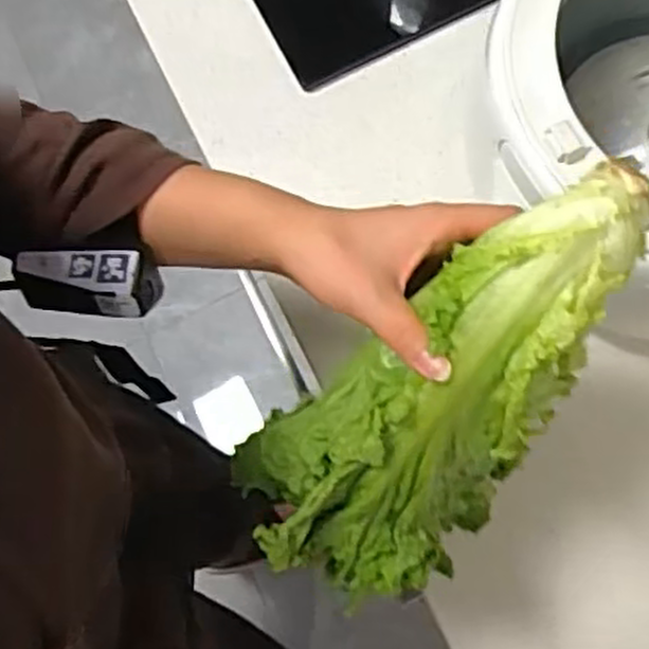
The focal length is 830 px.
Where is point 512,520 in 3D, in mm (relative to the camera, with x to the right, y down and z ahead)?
(131, 136, 578)

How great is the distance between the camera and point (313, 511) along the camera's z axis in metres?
0.391

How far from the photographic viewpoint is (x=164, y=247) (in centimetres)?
42.3

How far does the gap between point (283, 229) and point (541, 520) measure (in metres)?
0.309

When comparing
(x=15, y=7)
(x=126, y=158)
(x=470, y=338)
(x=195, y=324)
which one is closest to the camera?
(x=470, y=338)

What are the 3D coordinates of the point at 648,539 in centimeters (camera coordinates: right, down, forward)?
(22.1, 14.7, 57.0)

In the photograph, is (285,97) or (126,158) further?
(285,97)

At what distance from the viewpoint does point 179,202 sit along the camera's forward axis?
408mm

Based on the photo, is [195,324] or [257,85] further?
[195,324]

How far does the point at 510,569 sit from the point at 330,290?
0.286m

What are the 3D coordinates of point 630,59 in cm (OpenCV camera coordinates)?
(22.2, -19.2, 59.2)

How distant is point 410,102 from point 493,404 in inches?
13.79

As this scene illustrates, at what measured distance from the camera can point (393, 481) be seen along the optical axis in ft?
1.276

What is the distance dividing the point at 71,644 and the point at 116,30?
155.6 cm

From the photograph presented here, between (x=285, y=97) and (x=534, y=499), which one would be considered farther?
(x=285, y=97)

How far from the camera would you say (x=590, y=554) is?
569mm

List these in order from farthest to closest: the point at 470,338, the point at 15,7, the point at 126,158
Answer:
1. the point at 15,7
2. the point at 126,158
3. the point at 470,338

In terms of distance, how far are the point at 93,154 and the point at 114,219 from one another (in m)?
0.035

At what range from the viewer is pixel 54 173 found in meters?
0.406

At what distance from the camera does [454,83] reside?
2.099 ft

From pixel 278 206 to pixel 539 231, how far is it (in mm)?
128

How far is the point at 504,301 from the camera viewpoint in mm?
343

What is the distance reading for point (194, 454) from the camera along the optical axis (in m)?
0.777
